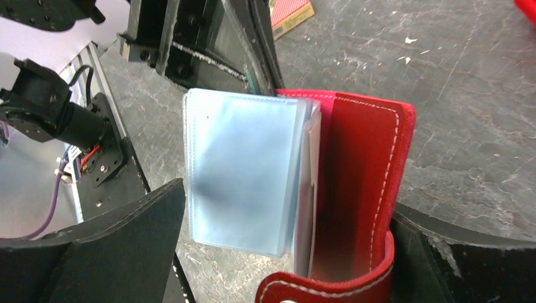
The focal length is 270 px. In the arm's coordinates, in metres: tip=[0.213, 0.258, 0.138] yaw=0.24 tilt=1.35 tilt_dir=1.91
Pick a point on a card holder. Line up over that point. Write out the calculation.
Card holder: pixel (244, 132)
Going straight down, the gripper lands at: (263, 183)
Gap right in the image ≈ 0.001 m
Gap up in the image ≈ 0.018 m
Image right, in the arm's axes = (cos(yaw), sin(yaw)) = (cos(0.24), sin(0.24)) = (0.971, 0.238)
Image up, in the arm's axes = (-sin(yaw), cos(yaw)) = (-0.238, 0.971)
Move = gap right * image right + gap up * image up = 0.001 * (0.971, 0.238) + 0.018 * (-0.238, 0.971) = (-0.003, 0.018) m
Goal = tip + move = (0.213, 0.258) + (-0.003, 0.018) = (0.210, 0.276) m
Length of the move = sqrt((-0.003)^2 + 0.018^2) = 0.018 m
Lined up already (within 0.02 m)? 0.018 < 0.02, so yes
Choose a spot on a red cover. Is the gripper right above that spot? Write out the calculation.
Red cover: pixel (367, 123)
Going straight down, the gripper lands at: (263, 183)
Gap right in the image ≈ 0.059 m
Gap up in the image ≈ 0.005 m
Image right, in the arm's axes = (cos(yaw), sin(yaw)) = (cos(0.24), sin(0.24)) = (0.971, 0.238)
Image up, in the arm's axes = (-sin(yaw), cos(yaw)) = (-0.238, 0.971)
Move = gap right * image right + gap up * image up = 0.059 * (0.971, 0.238) + 0.005 * (-0.238, 0.971) = (0.056, 0.019) m
Goal = tip + move = (0.213, 0.258) + (0.056, 0.019) = (0.269, 0.277) m
Length of the move = sqrt(0.056^2 + 0.019^2) = 0.059 m
Lined up (within 0.02 m)? 0.059 >= 0.02, so no
